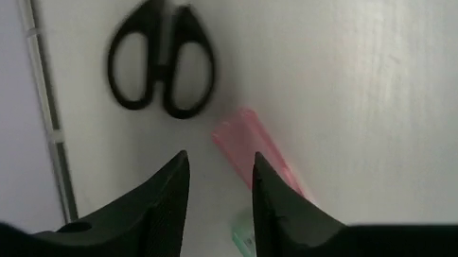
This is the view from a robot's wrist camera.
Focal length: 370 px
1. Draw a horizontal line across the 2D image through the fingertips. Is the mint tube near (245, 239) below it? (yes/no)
yes
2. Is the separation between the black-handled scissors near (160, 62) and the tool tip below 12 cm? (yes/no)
yes
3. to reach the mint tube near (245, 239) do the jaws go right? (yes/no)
yes
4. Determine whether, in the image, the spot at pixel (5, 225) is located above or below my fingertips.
below
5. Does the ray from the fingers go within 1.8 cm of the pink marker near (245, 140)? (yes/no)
no
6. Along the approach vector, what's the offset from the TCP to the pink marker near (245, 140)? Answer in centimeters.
around 4.0 cm
